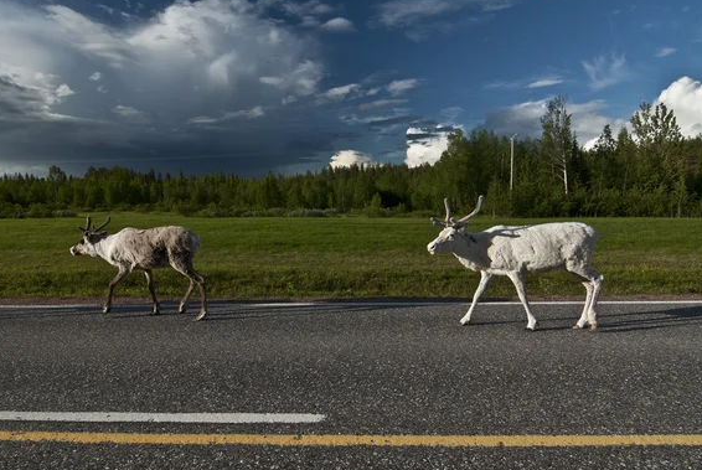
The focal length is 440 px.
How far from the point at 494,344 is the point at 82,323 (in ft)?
21.8

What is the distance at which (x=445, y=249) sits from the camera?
7142mm

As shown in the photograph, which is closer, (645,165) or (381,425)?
(381,425)

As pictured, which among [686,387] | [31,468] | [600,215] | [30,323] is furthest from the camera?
[600,215]

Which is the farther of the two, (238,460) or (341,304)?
(341,304)

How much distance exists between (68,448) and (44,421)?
67 centimetres

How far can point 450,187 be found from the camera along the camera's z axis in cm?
6687

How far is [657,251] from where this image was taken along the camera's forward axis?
18.6 metres

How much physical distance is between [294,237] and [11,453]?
69.2ft

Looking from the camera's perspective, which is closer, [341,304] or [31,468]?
[31,468]

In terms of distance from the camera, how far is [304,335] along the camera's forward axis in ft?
21.7

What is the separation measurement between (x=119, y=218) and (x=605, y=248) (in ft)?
134

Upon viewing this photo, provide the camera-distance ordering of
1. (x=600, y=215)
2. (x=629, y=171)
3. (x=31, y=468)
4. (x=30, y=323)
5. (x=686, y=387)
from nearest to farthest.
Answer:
(x=31, y=468) → (x=686, y=387) → (x=30, y=323) → (x=600, y=215) → (x=629, y=171)

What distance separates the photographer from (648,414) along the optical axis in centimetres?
402

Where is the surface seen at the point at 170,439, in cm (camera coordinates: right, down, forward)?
(-150, 170, 366)

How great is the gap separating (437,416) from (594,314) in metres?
3.90

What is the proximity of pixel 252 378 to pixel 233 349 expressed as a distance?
115 centimetres

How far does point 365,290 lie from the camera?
423 inches

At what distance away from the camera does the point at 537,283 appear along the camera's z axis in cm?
1103

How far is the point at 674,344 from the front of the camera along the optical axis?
19.5 feet

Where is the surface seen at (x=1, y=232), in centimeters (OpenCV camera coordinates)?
(-2271, -16, 2833)

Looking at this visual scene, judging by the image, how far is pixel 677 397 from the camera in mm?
4351

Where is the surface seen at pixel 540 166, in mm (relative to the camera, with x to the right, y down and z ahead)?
(25607, -9234, 60257)
